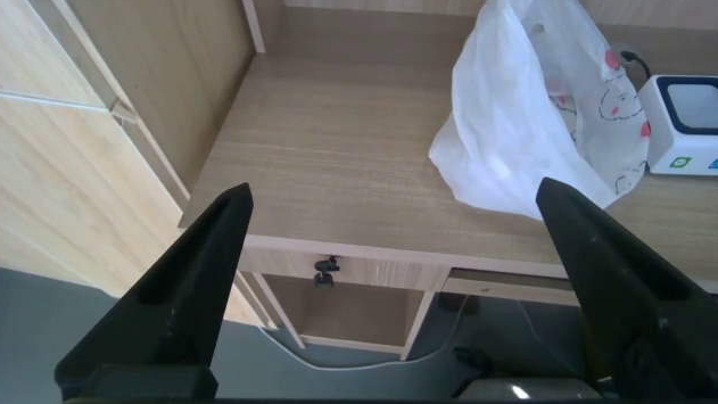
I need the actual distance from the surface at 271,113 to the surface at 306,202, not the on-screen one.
The distance is about 15.7cm.
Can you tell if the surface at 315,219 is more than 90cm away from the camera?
no
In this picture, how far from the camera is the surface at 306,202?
About 43.0cm from the camera.
